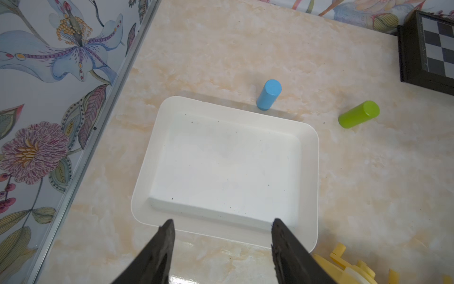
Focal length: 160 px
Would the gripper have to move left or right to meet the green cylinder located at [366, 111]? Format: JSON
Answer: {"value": "right"}
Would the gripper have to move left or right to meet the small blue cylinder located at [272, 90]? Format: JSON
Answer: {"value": "right"}
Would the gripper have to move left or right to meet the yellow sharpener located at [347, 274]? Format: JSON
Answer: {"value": "right"}
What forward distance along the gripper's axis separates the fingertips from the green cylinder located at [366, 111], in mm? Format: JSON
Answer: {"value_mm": 196}
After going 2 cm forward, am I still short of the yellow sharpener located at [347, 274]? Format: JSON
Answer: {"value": true}
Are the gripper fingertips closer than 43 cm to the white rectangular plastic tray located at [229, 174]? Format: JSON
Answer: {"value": true}
